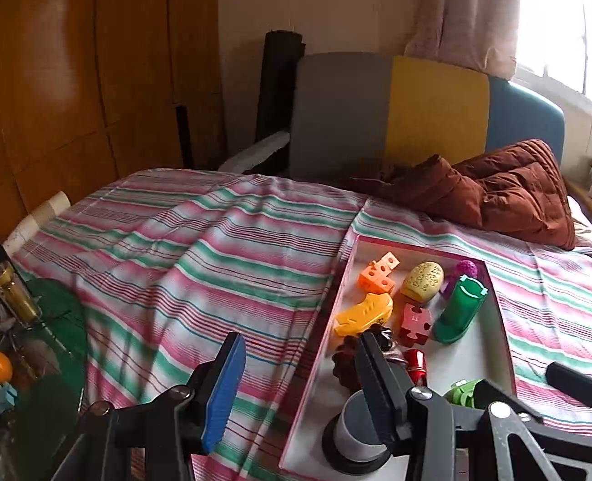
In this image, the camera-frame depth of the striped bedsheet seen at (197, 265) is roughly 37 cm.
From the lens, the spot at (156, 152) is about 102 cm away.
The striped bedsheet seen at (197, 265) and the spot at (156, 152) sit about 89 cm from each other.
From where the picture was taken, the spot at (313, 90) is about 99 cm away.
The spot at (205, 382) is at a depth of 8 cm.
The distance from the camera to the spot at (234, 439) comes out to 18 cm.
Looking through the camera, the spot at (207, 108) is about 127 cm away.
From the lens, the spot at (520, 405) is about 8 cm away.
